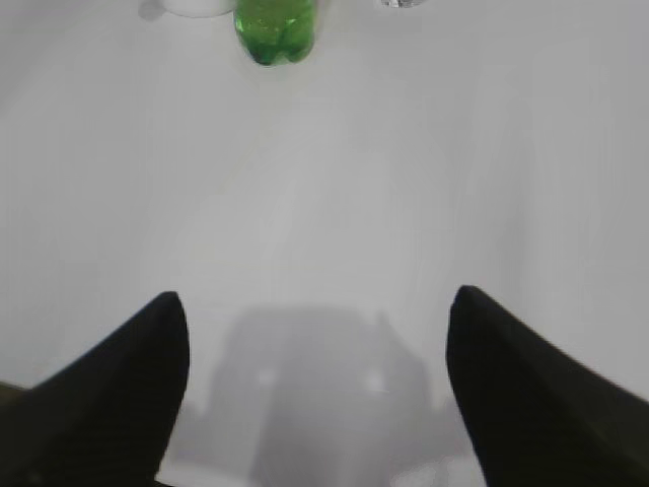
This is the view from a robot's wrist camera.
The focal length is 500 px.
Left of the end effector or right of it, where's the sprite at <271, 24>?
left

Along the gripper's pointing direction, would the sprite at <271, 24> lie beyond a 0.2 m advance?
Yep.

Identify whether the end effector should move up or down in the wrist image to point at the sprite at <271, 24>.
up

